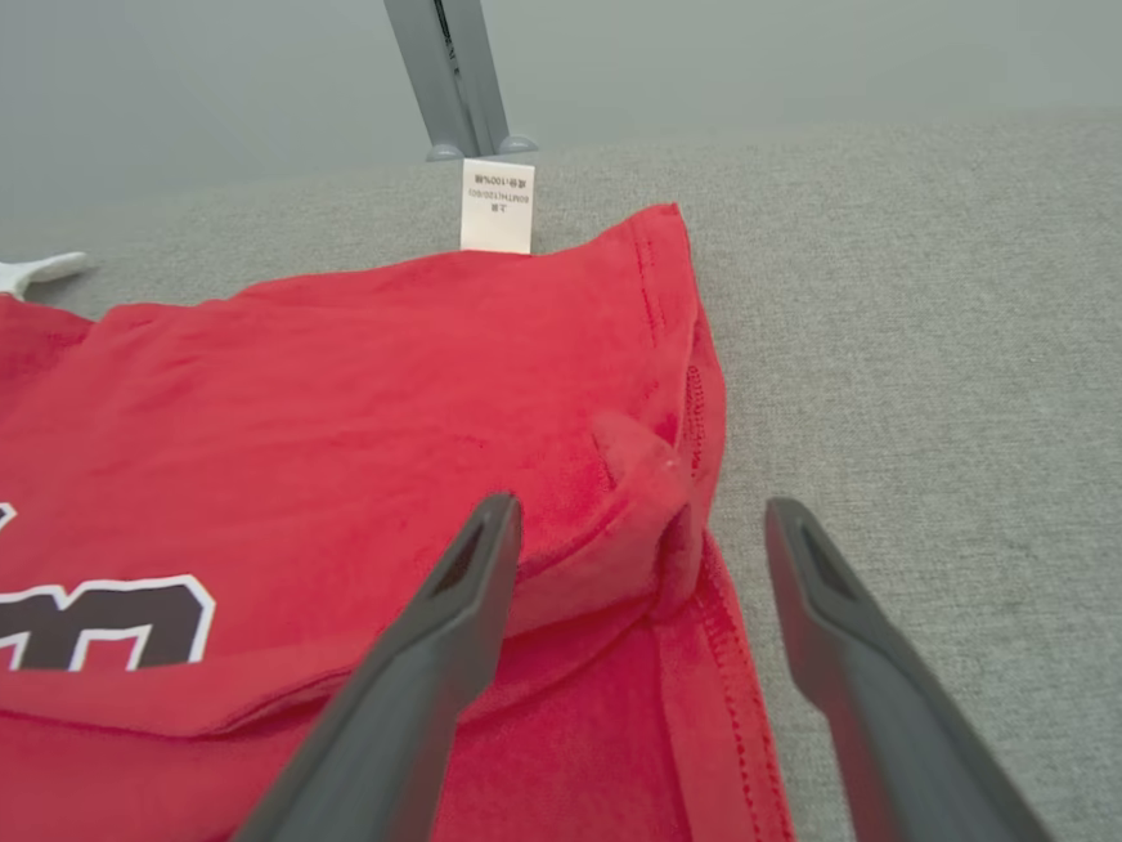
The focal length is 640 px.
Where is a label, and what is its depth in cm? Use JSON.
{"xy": [496, 210], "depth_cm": 23.2}
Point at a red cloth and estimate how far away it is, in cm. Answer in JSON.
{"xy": [255, 442], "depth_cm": 19.1}
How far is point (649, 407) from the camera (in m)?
0.177
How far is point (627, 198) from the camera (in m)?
0.271
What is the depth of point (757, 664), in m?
0.147
